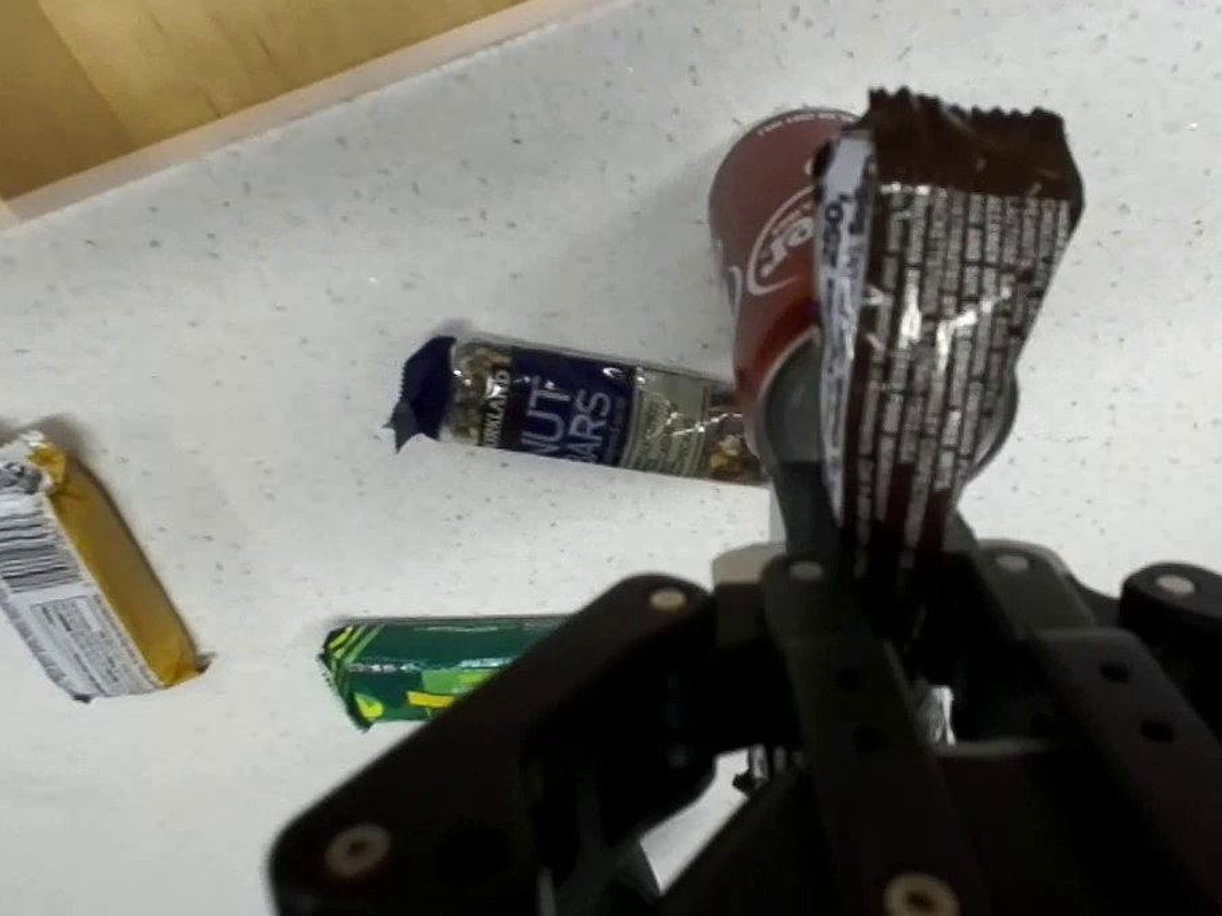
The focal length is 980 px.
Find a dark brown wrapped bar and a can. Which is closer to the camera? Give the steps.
Dark brown wrapped bar: at (944, 310), depth ≈ 12.0 cm
Can: at (770, 218), depth ≈ 22.8 cm
Compare the depths: 12.0 < 22.8
Closer to the camera: dark brown wrapped bar
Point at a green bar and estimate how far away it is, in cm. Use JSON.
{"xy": [425, 662], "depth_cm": 36.2}
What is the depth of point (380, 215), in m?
0.28
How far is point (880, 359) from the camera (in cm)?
12.3
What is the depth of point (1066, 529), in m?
0.37
